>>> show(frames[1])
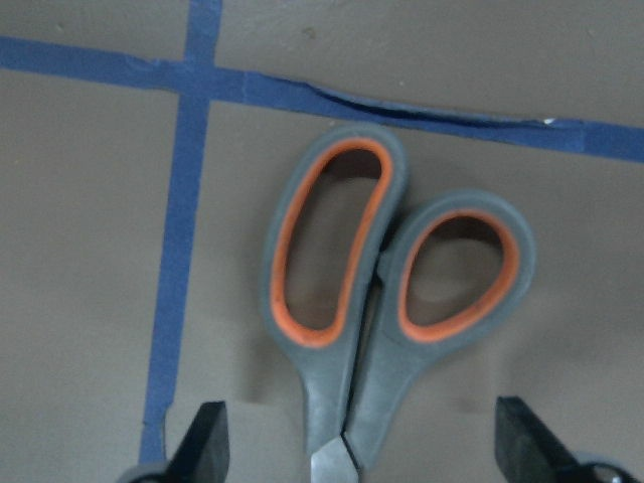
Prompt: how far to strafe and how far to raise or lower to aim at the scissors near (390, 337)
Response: Move 0.8 centimeters right and 3.1 centimeters up to align with the scissors near (390, 337).

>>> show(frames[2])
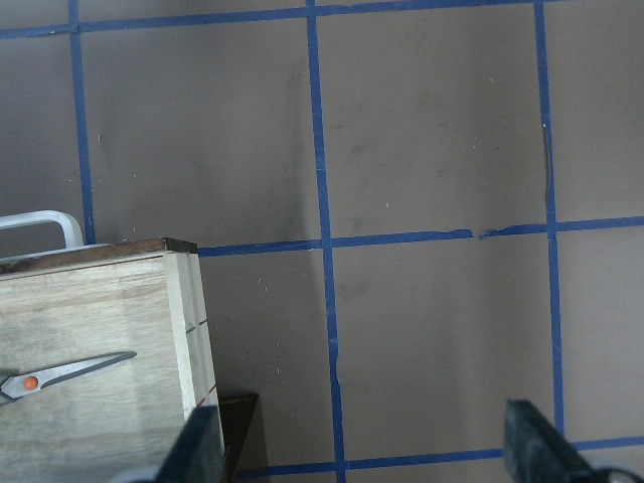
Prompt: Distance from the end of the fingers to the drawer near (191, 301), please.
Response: Around 21.4 centimeters, I'd say.

